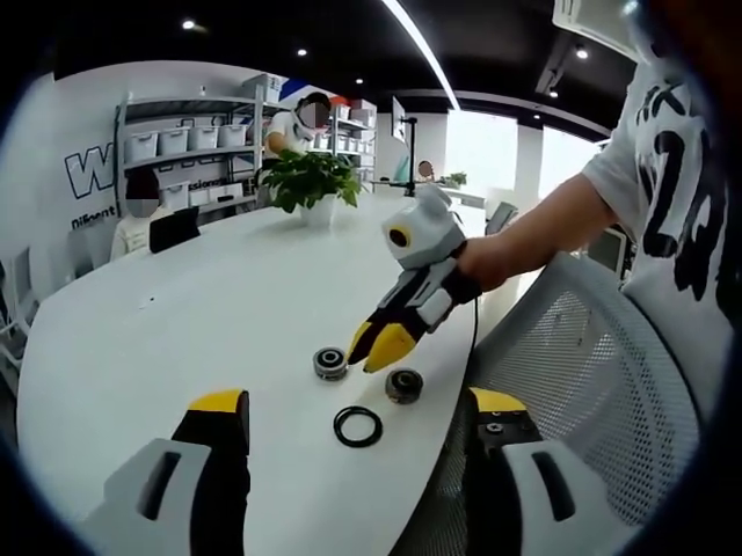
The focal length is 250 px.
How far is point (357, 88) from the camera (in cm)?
382.8
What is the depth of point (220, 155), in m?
2.048
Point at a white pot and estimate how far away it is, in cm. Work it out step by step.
Position in the image: (318, 217)
Edges: (300, 211), (333, 211)
Size in the image = 333 − 300 = 33 px
Real size ≈ 12.5 cm
Distance from the camera = focal length × real size ÷ size in the image = 250 × 12.5 ÷ 33 = 94.7 cm
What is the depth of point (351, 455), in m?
0.187
